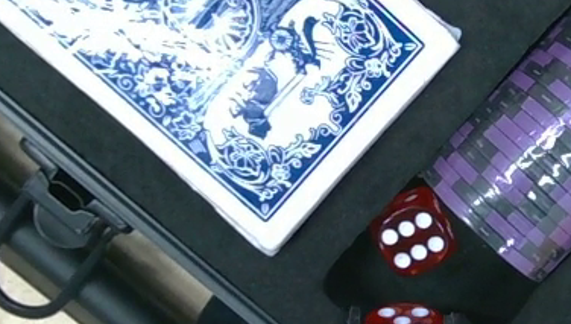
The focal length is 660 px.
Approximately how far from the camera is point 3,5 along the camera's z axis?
0.520ft

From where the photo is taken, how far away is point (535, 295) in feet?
0.503

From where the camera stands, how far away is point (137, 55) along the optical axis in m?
0.155

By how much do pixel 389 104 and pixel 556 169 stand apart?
0.129 ft

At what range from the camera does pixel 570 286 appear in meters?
0.152

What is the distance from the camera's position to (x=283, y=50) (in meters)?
0.149

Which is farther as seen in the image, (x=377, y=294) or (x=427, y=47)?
(x=377, y=294)

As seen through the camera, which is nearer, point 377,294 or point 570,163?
point 570,163

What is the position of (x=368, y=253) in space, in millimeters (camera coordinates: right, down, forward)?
(22, 24, 173)

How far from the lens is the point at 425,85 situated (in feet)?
0.490

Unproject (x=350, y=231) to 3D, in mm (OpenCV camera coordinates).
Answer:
(16, 17, 158)

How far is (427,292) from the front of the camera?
17.4cm

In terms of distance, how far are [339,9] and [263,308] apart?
0.074 meters

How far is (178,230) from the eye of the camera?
6.56 inches

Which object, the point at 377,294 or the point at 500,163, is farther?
the point at 377,294

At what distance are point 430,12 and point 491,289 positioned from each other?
75mm

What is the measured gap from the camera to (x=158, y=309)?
210 millimetres

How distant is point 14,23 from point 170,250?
61mm

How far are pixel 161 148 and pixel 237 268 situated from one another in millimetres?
34

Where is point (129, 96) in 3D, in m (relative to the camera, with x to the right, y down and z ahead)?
(-0.034, -0.015, 0.157)

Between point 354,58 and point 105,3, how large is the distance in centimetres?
5.6
